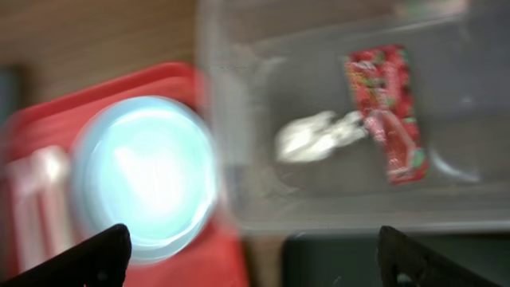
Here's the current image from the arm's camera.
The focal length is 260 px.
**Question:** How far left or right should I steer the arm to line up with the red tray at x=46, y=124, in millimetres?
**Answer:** Roughly 286mm left for the red tray at x=46, y=124.

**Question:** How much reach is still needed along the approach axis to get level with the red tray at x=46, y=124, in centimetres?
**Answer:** The red tray at x=46, y=124 is 25.7cm ahead.

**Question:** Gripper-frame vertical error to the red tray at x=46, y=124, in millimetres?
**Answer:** Move the gripper 53mm down.

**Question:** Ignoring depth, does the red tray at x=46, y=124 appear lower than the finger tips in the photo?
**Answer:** No.

